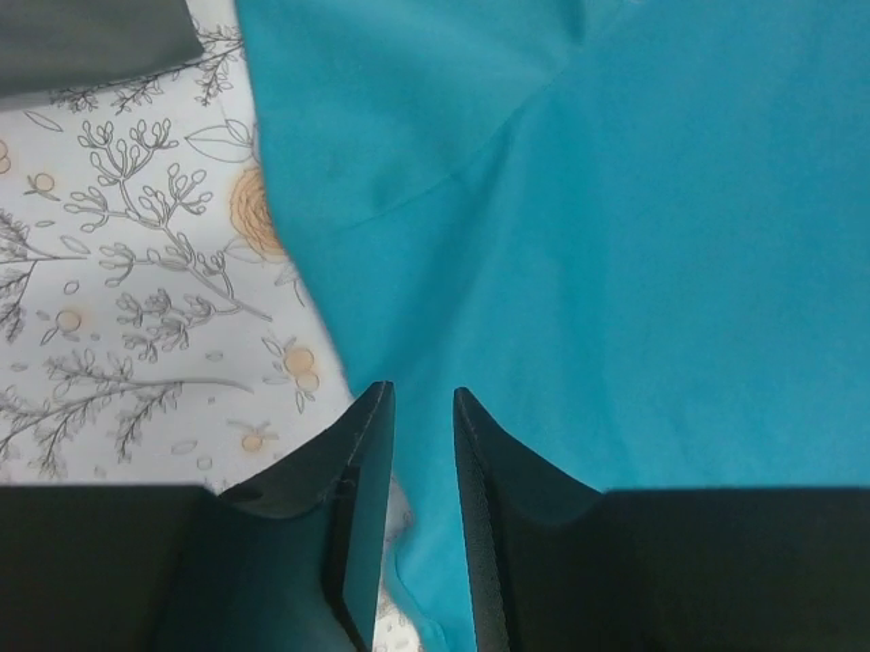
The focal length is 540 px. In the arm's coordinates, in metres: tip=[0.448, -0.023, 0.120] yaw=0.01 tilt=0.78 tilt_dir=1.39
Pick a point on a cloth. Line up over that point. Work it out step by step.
Cloth: pixel (639, 270)
Spot straight below the gripper: (386, 349)
Offset right in the picture ≈ 0.119 m
Offset up in the picture ≈ 0.035 m
Picture right, in the arm's axes = (cos(yaw), sin(yaw)) = (cos(0.01), sin(0.01)) = (1.000, 0.010)
Picture up, in the arm's axes = (-sin(yaw), cos(yaw)) = (-0.010, 1.000)
Move = offset right · picture right + offset up · picture up = 0.119 · (1.000, 0.010) + 0.035 · (-0.010, 1.000) = (0.119, 0.036) m
Goal = tip + move = (0.448, -0.023) + (0.119, 0.036) = (0.567, 0.013) m
Distance to move = √(0.119² + 0.036²) = 0.124 m
Lined up already (within 0.02 m)? 0.124 ≥ 0.02, so no
